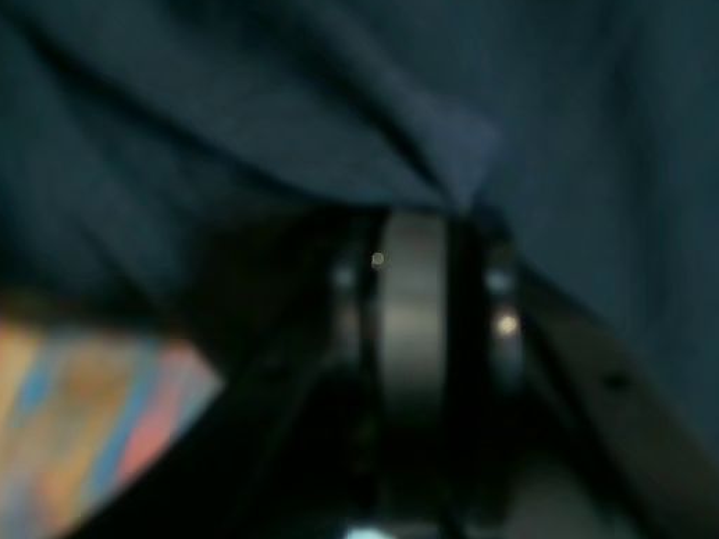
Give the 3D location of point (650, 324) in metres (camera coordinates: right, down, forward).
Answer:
(0.064, 0.012, 0.161)

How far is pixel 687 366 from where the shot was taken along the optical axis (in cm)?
16.3

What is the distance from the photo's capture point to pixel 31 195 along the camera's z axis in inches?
5.05

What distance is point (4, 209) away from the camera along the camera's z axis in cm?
12.8

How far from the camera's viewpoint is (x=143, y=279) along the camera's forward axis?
0.132 metres

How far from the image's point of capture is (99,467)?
0.143m

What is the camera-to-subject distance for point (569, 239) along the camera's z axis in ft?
0.515

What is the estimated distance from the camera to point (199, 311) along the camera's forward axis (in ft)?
0.438

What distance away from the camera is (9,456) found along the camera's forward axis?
142mm

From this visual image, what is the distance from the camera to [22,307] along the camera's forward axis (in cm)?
13.3
